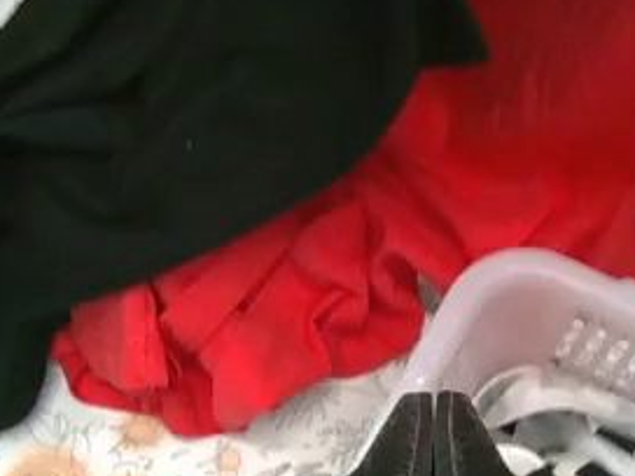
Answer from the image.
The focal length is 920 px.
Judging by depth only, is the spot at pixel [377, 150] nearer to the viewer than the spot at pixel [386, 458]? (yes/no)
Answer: No
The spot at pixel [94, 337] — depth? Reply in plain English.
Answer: Estimated at 436 millimetres.
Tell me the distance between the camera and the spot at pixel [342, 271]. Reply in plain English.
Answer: Approximately 436 millimetres.
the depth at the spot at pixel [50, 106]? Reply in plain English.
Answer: It's 435 millimetres away.
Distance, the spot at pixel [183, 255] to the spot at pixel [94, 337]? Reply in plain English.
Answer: Approximately 72 millimetres.
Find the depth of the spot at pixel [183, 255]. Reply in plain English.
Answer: Its depth is about 397 millimetres.
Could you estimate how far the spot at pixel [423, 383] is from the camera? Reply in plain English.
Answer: I'd say 357 millimetres.
